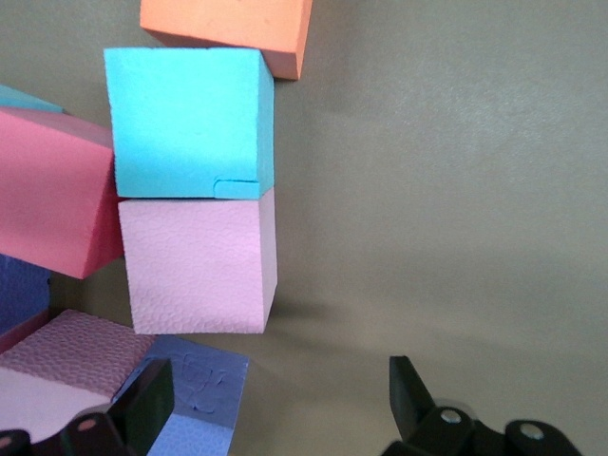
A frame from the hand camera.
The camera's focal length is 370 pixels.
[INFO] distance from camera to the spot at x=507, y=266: 0.221 m.
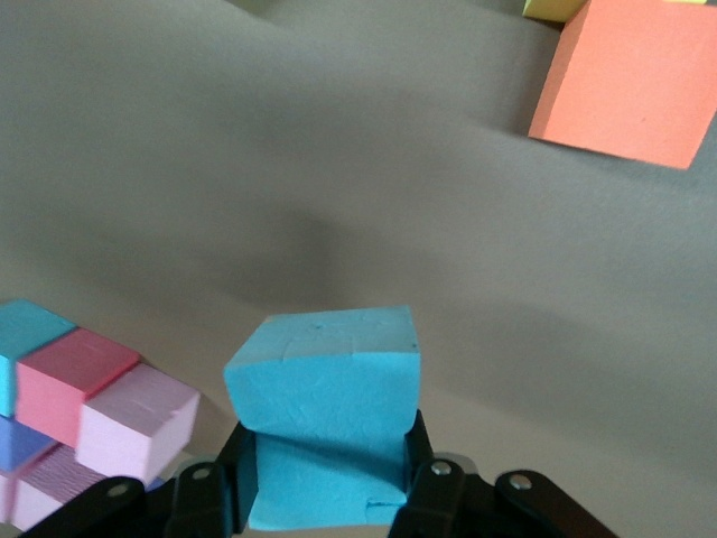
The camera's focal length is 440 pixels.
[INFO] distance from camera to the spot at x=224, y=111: 0.287 m.
